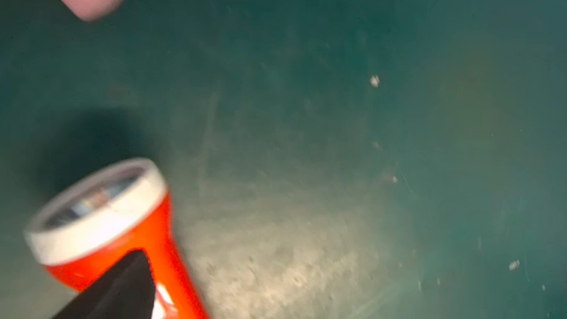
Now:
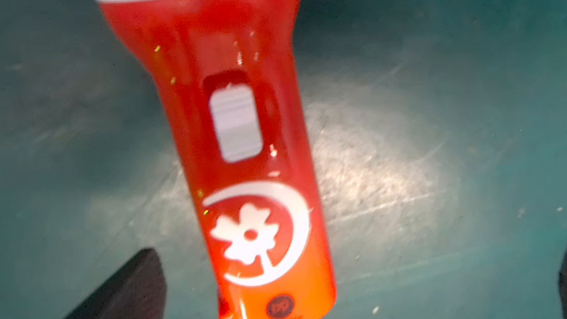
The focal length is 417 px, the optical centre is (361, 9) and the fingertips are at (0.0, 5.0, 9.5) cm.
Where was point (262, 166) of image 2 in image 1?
out of view
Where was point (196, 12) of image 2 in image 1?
[109, 252]
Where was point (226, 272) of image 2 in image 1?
out of view
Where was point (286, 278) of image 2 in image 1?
out of view
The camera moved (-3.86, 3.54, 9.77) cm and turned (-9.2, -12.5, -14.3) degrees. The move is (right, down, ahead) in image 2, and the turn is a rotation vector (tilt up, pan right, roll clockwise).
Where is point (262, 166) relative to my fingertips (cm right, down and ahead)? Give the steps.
In image 1: out of view, so can't triangulate
Depth by eye ≈ 10.2 cm
Right of the camera ≈ -2.4 cm
Down from the camera ≈ 3.6 cm
Offset = (right, down, depth) − fingertips = (-2.4, 3.6, 10.2) − (0.0, 5.0, 9.5) = (-2.4, -1.4, 0.7) cm
Between the fingers? maybe
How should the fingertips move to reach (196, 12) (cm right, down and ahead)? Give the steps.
In image 1: (109, 252)
Lens distortion: small, but non-square pixels can throw off triangulation
Depth by eye ≈ 8.9 cm
Right of the camera = (x − centre x) × depth / focal length = (196 − 361) × 8.9 / 417 = -3.5 cm
Down from the camera = (y − centre y) × depth / focal length = (12 − 9) × 8.9 / 417 = 0.1 cm
Offset = (right, down, depth) − fingertips = (-3.5, 0.1, 8.9) − (0.0, 5.0, 9.5) = (-3.5, -4.9, -0.6) cm
Between the fingers? no
